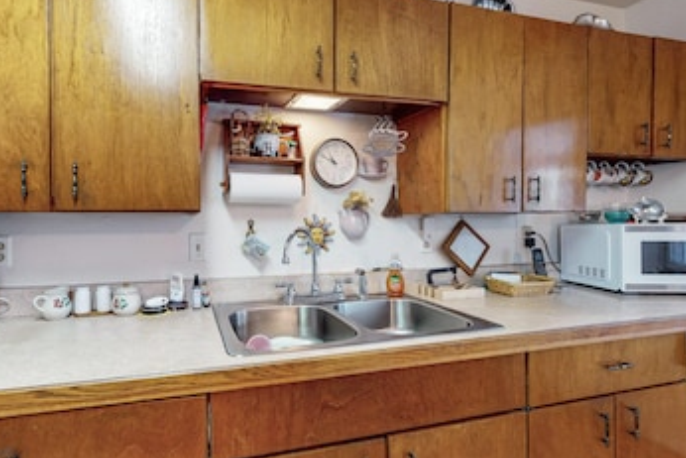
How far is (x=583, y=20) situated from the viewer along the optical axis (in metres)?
2.37

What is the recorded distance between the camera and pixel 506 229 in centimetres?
245

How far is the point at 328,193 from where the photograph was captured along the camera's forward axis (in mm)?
2168

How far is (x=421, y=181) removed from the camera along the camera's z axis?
2.09 meters

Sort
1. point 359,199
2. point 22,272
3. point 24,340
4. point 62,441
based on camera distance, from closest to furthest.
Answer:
1. point 62,441
2. point 24,340
3. point 22,272
4. point 359,199

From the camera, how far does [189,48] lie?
5.38 ft

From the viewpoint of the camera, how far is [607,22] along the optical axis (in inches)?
100.0

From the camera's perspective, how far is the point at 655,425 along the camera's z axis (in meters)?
1.61

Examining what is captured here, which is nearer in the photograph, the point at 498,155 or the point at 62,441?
the point at 62,441

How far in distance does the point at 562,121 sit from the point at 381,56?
843 millimetres

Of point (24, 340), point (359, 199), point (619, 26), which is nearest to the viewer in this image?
point (24, 340)

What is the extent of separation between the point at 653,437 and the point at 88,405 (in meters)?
1.66

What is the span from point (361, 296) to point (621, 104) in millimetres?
1420

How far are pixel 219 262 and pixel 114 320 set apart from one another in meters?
0.43

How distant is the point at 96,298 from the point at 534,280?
1736 millimetres

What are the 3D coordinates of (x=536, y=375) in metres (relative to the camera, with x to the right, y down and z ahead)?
(0.59, 0.44, 1.49)

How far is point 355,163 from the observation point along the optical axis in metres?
2.18

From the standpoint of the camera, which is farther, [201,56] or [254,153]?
[254,153]

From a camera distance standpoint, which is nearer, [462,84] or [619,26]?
[462,84]

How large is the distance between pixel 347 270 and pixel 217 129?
2.54 ft

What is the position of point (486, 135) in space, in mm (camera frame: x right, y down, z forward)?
(578, -369, 1973)

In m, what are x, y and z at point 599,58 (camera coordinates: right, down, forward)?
(1.12, -0.74, 2.12)

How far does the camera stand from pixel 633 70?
216cm
